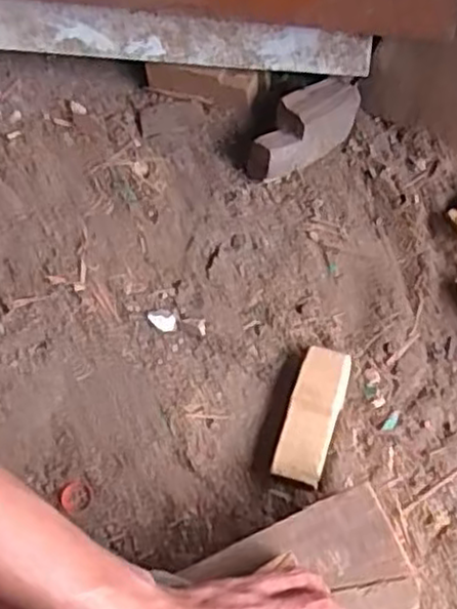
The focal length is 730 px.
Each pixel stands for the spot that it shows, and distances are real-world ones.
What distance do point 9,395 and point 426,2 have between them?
546 millimetres

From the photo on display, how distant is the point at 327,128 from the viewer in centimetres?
80.0

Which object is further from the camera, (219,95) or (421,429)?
(219,95)

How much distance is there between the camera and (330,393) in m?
0.693

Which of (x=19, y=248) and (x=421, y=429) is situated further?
(x=19, y=248)

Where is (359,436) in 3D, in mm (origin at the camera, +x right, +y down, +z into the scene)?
(124, 122, 698)

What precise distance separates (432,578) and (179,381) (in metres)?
0.286

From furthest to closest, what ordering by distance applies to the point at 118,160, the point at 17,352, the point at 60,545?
the point at 118,160 > the point at 17,352 > the point at 60,545

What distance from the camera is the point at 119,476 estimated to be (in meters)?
0.697

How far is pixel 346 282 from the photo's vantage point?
2.508ft

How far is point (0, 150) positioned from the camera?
2.786 feet

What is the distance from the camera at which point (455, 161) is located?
802 mm

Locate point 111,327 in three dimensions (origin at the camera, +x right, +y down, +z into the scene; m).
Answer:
(-0.117, 0.021, 0.760)

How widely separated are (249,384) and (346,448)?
4.38 inches

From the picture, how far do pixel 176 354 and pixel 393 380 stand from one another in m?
0.216

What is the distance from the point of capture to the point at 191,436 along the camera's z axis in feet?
2.320

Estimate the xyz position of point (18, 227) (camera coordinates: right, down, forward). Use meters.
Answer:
(-0.227, -0.086, 0.816)

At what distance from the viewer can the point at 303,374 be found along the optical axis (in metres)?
0.709

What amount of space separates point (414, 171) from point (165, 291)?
310 mm

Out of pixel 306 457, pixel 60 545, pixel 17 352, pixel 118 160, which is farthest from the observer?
pixel 118 160

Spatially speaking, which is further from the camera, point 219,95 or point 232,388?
point 219,95

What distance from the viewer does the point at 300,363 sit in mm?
722

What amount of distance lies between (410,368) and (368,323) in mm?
61
